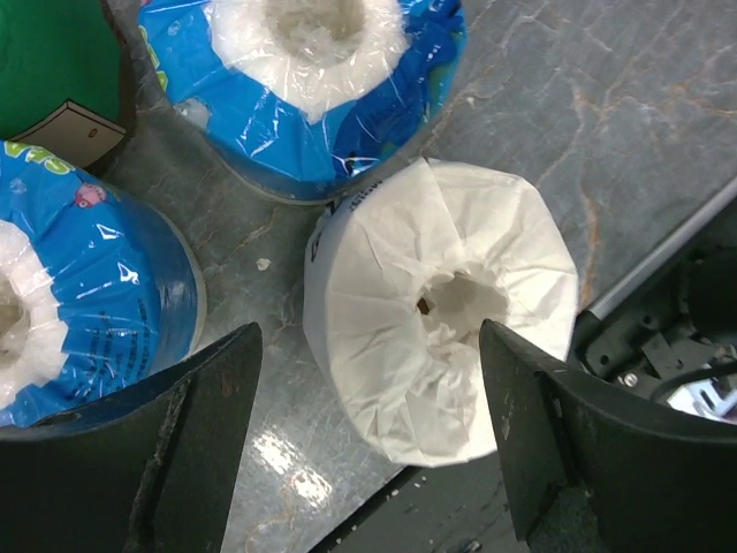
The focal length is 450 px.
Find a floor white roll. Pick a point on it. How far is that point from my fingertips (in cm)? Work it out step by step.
Where the fingertips would meet: pixel (369, 334), depth ≈ 14.9 cm
Floor white roll: pixel (390, 347), depth ≈ 15.6 cm
Forward = object depth − fingertip depth = 15.6 − 14.9 = 0.7 cm
Right of the fingertips ≈ 0.7 cm
Down from the fingertips ≈ 0.5 cm
Straight-line distance = √(forward² + right² + down²) = √(0.7² + 0.7² + 0.5²) = 1.1 cm
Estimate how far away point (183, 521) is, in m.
0.09
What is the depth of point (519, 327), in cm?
16.7
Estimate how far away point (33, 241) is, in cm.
13.9
